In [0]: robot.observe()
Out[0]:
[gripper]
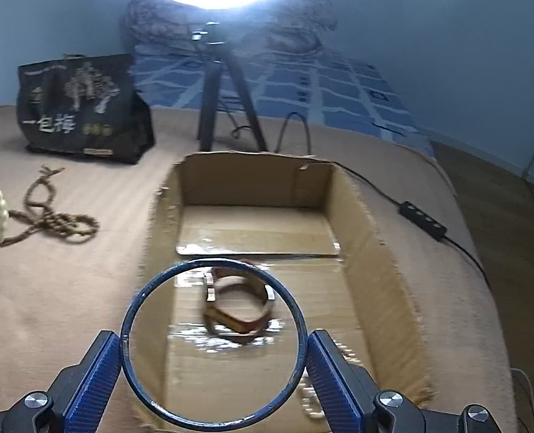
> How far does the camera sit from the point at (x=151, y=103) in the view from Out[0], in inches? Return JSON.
{"estimate_in": 24.5}
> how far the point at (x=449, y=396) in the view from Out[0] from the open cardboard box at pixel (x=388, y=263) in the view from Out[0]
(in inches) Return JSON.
{"estimate_in": 5.1}
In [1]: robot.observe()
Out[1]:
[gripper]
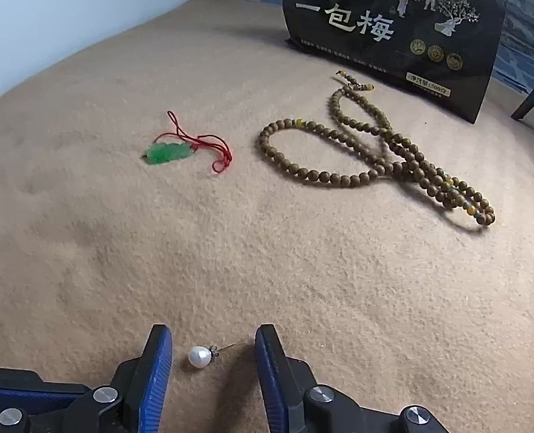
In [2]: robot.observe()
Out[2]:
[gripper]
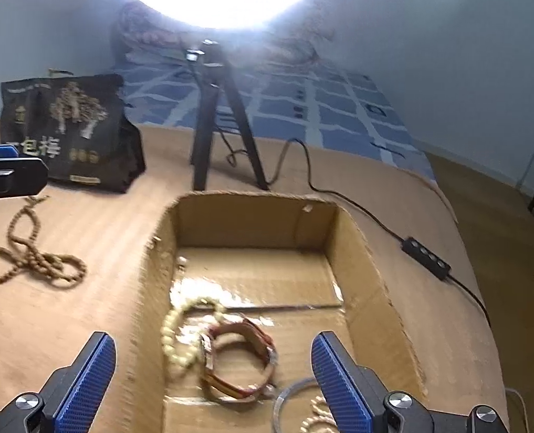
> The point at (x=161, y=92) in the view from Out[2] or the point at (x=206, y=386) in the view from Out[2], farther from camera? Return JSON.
{"estimate": "point at (x=161, y=92) in the view from Out[2]"}
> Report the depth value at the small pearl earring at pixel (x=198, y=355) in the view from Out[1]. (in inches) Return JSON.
{"estimate_in": 4.5}
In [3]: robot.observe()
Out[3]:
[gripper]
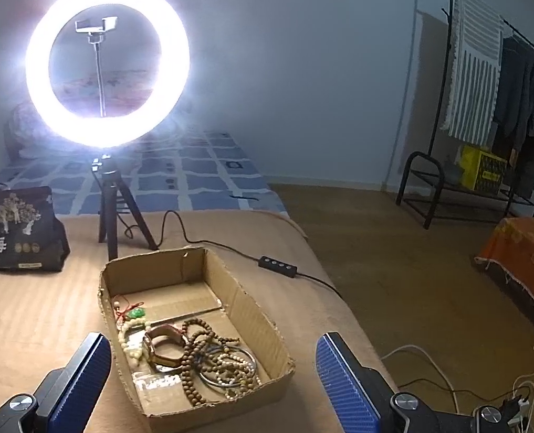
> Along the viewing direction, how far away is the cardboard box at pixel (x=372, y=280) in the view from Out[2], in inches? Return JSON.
{"estimate_in": 9.8}
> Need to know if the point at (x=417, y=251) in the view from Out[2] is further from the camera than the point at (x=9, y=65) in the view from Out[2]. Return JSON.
{"estimate": false}
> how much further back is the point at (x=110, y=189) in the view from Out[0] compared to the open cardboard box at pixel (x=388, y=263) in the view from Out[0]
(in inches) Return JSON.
{"estimate_in": 4.9}
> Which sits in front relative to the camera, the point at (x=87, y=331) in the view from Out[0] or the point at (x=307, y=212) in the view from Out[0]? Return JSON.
{"estimate": "point at (x=87, y=331) in the view from Out[0]"}
